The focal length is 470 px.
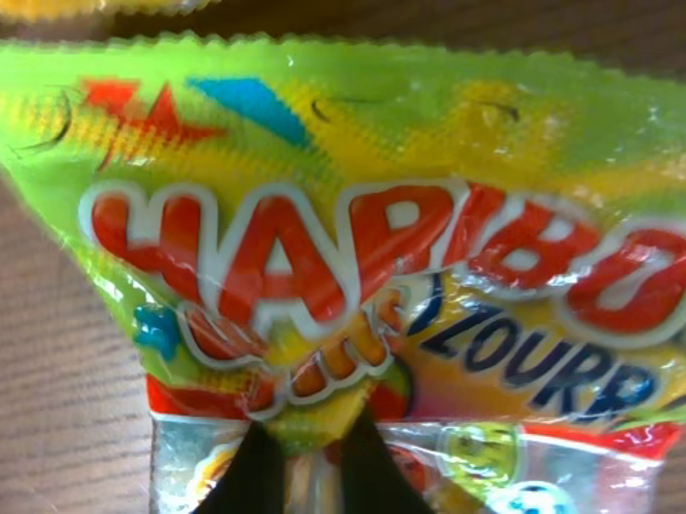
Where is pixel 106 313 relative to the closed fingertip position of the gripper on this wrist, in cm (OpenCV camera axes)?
(-4.6, -2.1, 0.8)

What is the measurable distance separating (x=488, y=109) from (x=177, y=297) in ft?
0.223

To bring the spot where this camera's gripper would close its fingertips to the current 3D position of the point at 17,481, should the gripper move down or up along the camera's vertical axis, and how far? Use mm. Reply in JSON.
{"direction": "down", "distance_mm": 23}

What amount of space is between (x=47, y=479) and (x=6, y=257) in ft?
0.189

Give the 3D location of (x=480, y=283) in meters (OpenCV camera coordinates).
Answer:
(0.025, 0.005, 0.089)

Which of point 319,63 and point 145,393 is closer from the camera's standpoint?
point 319,63

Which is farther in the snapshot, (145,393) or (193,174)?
(145,393)

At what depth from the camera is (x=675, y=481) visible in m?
0.116

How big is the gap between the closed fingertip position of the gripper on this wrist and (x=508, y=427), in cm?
4.2

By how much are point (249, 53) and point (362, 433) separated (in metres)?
0.071

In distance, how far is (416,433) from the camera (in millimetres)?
96

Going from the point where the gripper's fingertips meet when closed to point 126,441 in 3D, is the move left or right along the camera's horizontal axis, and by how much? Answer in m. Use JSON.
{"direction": "left", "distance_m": 0.045}

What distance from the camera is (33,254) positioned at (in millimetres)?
99

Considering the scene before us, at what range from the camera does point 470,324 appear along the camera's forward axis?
90mm

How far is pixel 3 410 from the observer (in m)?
0.107

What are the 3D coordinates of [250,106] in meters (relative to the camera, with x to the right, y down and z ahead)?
(-0.017, -0.028, 0.085)

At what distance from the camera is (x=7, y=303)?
0.101m

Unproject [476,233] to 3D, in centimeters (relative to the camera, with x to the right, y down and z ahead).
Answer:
(2.4, -0.4, 8.7)

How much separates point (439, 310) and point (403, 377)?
0.015 meters

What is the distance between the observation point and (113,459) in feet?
0.362

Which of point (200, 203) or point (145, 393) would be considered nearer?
point (200, 203)

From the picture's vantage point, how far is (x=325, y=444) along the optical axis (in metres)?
0.074

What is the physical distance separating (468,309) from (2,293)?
0.103 m

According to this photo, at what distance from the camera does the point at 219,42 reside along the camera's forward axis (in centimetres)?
9.2
